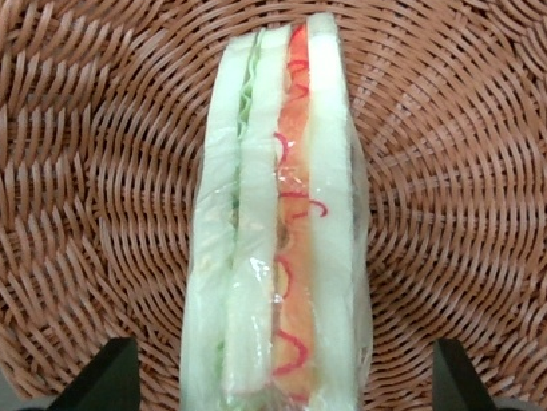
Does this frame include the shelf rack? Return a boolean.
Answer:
false
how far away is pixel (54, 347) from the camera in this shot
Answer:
24.5 cm
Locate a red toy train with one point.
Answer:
not in frame
